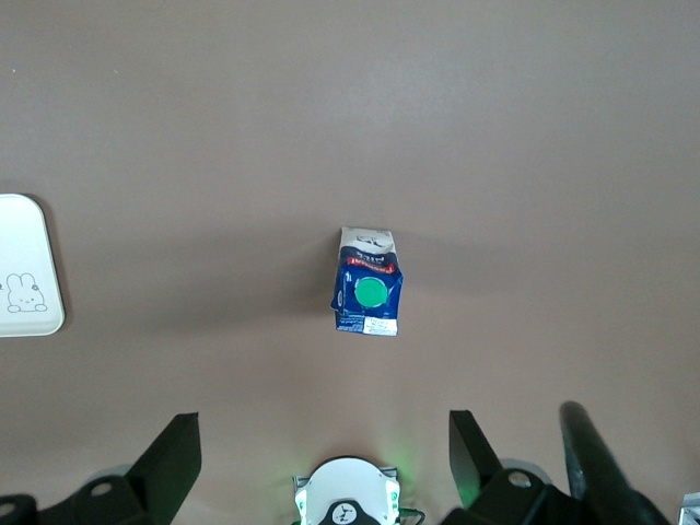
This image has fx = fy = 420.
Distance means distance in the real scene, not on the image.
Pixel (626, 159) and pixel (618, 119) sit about 6.0 centimeters from each other.
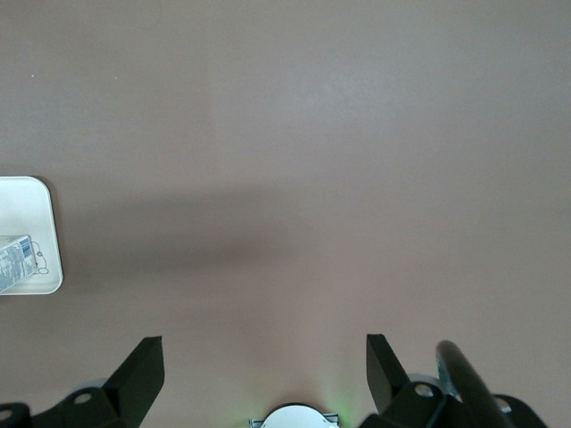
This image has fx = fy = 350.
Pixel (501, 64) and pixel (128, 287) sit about 77.1 centimeters from each other.
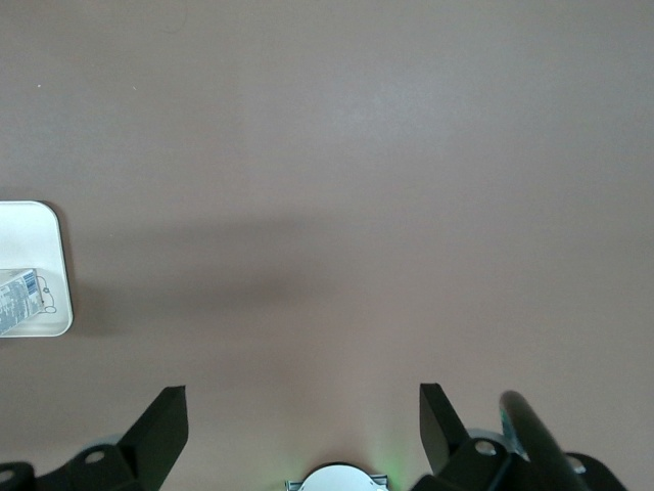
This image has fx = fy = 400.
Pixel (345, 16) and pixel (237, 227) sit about 34.2 centimeters from each other.
